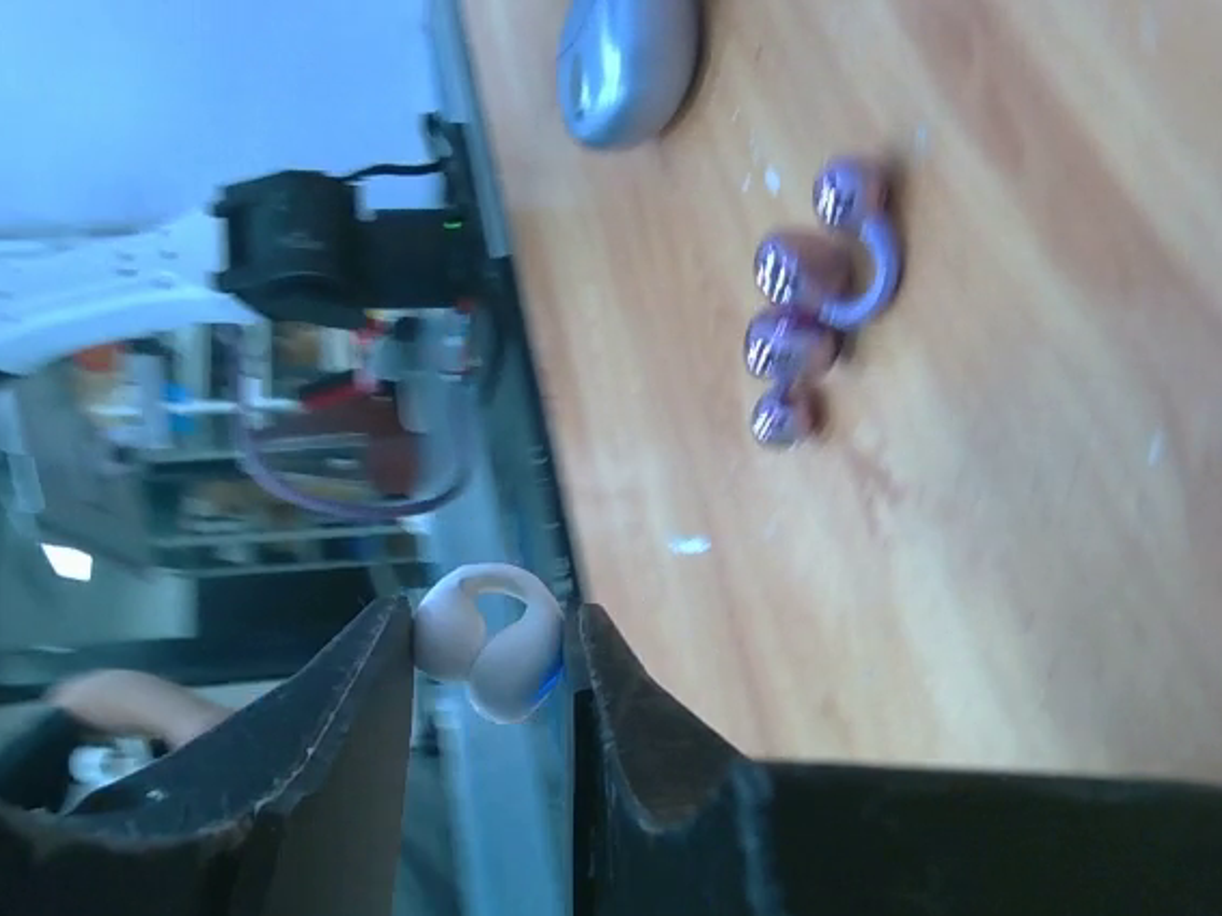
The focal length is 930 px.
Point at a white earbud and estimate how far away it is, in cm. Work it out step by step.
Location: (505, 662)
Opposite edges: (461, 680), (536, 575)
Size in pixels = √((536 - 461)² + (680 - 575)²) = 129 px
Actual size ≈ 2.0 cm
Depth = focal length · actual size / size in pixels = 930 · 2.0 / 129 = 14.4 cm
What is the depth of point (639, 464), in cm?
30.6
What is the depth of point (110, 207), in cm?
86.1
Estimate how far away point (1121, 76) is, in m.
0.11
